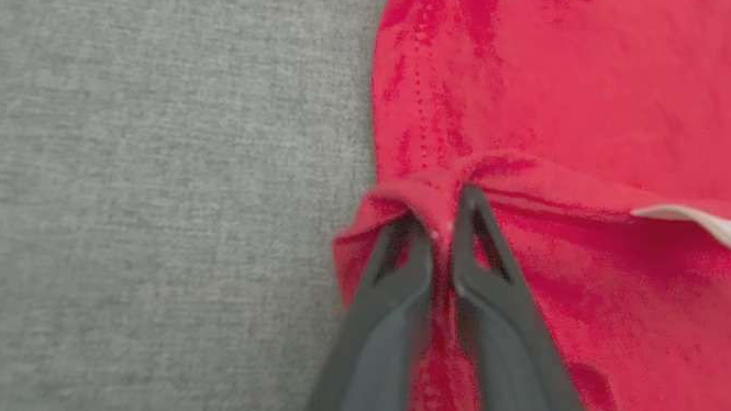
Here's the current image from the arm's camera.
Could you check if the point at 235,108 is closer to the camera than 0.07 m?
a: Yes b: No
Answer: b: No
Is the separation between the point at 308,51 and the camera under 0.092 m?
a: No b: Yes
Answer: a: No
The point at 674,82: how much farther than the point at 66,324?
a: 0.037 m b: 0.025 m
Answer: a: 0.037 m
